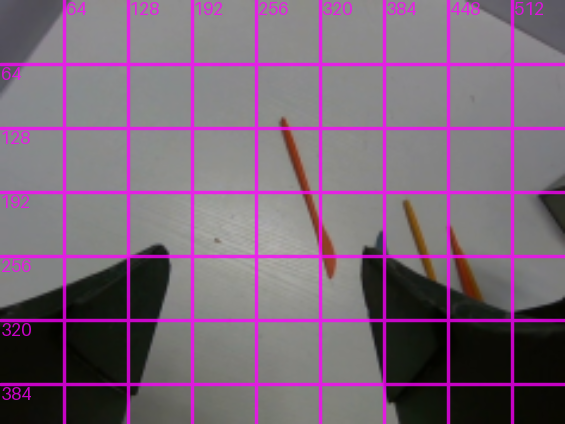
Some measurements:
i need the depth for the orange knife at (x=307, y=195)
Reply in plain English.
Somewhere near 15.2 in.

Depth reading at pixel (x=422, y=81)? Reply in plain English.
It's 18.4 in away.

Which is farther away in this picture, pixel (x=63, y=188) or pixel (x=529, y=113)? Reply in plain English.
I'd go with pixel (x=529, y=113).

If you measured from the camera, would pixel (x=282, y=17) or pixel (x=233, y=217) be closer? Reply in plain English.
The closer one is pixel (x=233, y=217).

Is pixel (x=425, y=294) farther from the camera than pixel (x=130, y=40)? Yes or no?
no

